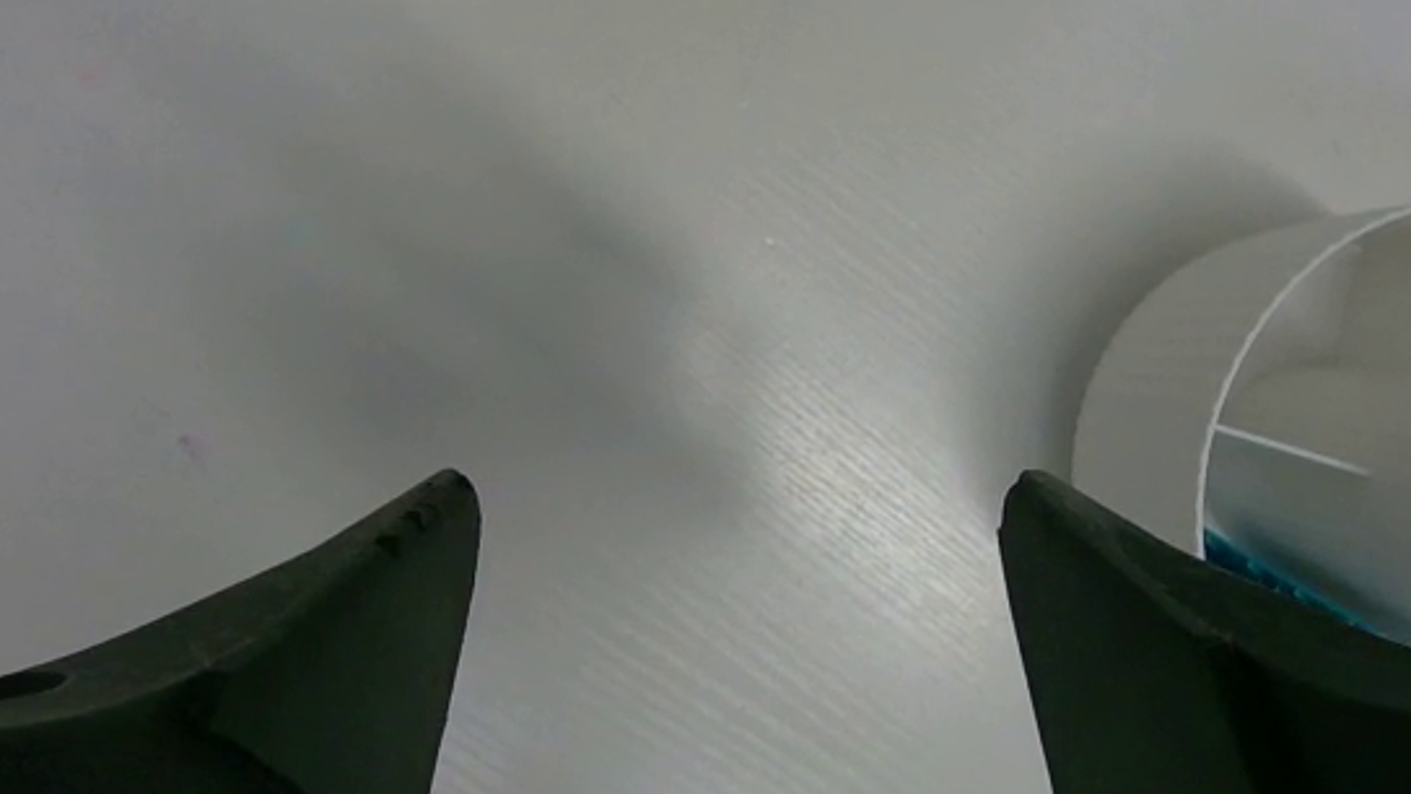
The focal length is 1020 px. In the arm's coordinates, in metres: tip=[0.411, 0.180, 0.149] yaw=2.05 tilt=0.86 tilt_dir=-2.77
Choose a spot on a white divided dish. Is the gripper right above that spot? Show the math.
White divided dish: pixel (1337, 395)
Spot straight below the gripper: (680, 425)
Error right in the image ≈ 0.170 m
Error up in the image ≈ 0.009 m
Image right, in the arm's axes = (cos(yaw), sin(yaw)) = (cos(2.05), sin(2.05)) = (-0.461, 0.887)
Image up, in the arm's axes = (-sin(yaw), cos(yaw)) = (-0.887, -0.461)
Move = error right × image right + error up × image up = 0.170 × (-0.461, 0.887) + 0.009 × (-0.887, -0.461) = (-0.086, 0.147) m
New position = tip + move = (0.411, 0.180) + (-0.086, 0.147) = (0.325, 0.327) m
Distance to move = √((-0.086)² + 0.147²) = 0.170 m
Lined up (within 0.02 m)? 0.170 ≥ 0.02, so no
